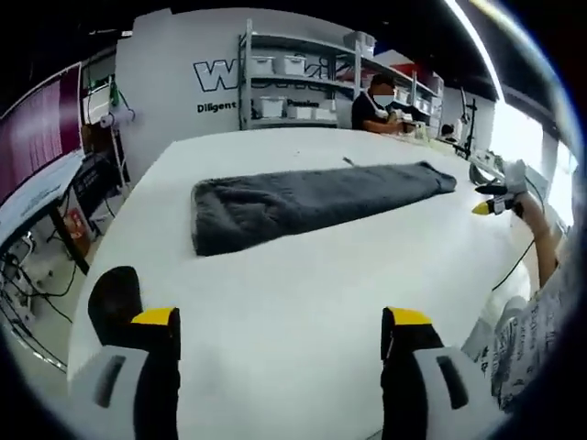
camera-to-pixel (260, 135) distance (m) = 0.85
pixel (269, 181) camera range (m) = 0.34
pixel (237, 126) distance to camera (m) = 2.42
